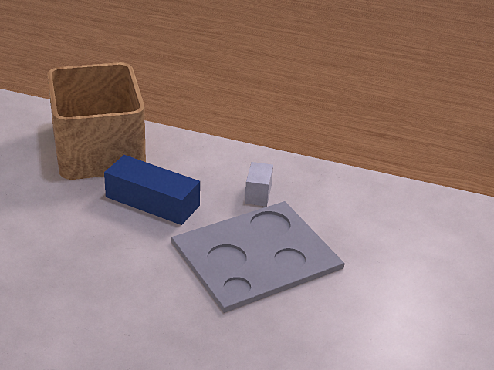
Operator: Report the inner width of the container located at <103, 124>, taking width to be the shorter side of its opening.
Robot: 10.0 centimetres
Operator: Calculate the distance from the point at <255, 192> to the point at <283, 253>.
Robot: 9.9 centimetres
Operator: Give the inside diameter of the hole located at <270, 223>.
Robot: 4.8 centimetres
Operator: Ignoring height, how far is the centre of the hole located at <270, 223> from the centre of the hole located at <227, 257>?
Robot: 8.0 centimetres
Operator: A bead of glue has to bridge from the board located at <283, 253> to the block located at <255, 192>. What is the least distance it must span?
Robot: 0.8 centimetres
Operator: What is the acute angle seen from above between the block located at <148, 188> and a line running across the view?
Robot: 26°
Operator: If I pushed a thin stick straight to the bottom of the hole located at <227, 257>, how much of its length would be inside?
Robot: 0.4 centimetres
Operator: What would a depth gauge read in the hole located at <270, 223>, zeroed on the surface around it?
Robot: 0.5 centimetres
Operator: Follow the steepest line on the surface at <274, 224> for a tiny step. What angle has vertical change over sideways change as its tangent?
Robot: 0°
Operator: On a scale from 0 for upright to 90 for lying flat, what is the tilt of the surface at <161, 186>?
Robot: 90°
